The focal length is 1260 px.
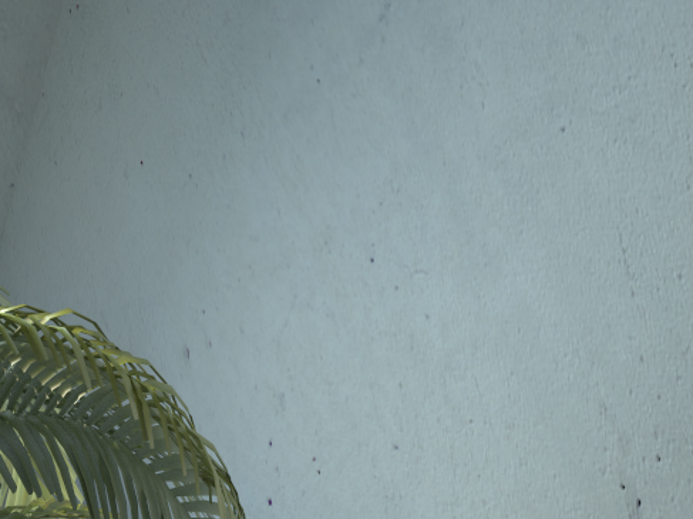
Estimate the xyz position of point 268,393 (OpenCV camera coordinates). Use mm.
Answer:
(-137, 233, 2226)

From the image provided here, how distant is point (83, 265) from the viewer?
8.28ft

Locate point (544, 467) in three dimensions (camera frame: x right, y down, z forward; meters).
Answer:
(0.29, 0.30, 1.85)

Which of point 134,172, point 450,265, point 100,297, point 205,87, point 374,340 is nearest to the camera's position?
point 450,265

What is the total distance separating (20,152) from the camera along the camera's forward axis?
257 centimetres

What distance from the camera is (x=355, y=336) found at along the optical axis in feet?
6.74

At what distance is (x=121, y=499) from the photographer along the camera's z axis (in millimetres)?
1291

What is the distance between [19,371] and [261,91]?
0.90m

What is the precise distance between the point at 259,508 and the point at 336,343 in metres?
0.41

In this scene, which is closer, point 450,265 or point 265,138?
point 450,265

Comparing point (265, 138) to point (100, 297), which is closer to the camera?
point (265, 138)

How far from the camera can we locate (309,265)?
82.2 inches

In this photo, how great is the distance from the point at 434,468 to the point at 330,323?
0.29m

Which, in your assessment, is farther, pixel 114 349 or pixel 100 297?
pixel 100 297

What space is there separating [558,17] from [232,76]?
2.14 ft

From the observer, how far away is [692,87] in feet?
5.13

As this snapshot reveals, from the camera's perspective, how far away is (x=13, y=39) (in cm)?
236

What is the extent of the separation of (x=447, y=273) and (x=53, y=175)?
3.27 feet

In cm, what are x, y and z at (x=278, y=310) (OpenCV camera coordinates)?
(-12, 9, 216)

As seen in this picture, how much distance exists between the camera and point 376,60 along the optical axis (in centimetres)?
190

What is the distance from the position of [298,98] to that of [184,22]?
0.96 ft

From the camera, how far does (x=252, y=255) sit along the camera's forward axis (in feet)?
7.15

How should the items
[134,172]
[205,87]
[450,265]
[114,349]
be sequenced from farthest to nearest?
1. [134,172]
2. [205,87]
3. [450,265]
4. [114,349]
